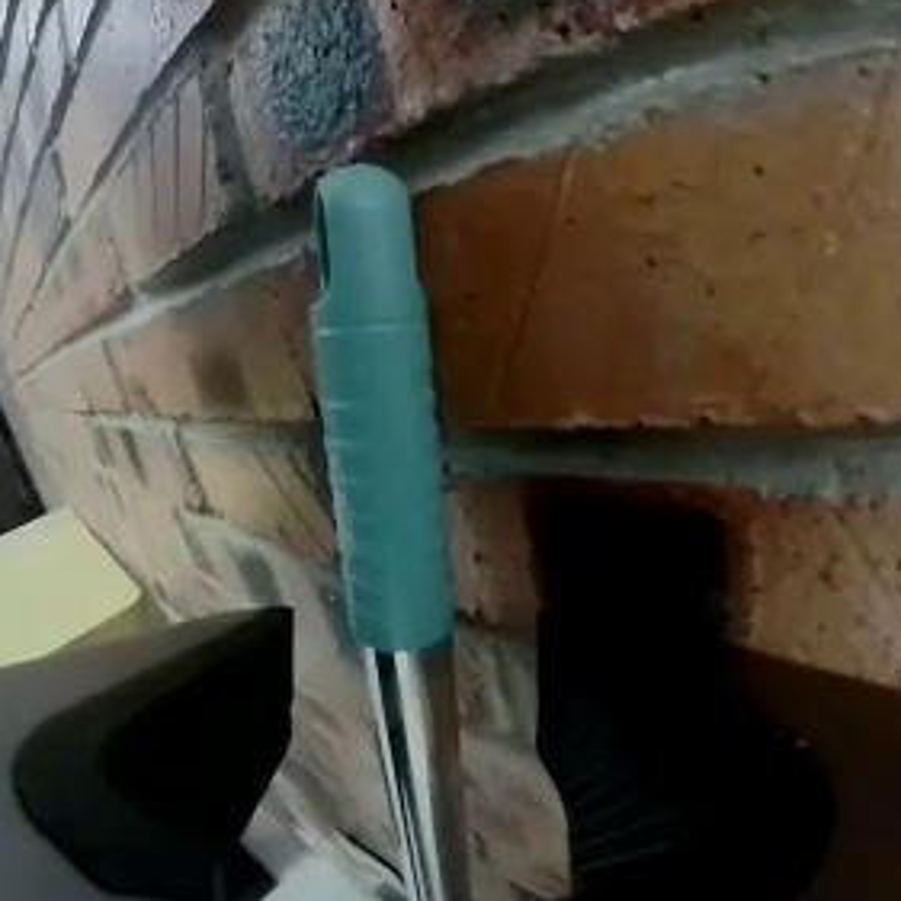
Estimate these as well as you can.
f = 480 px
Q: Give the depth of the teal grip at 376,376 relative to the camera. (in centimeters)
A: 9.3 centimeters
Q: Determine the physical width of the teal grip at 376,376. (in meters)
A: 0.022 meters
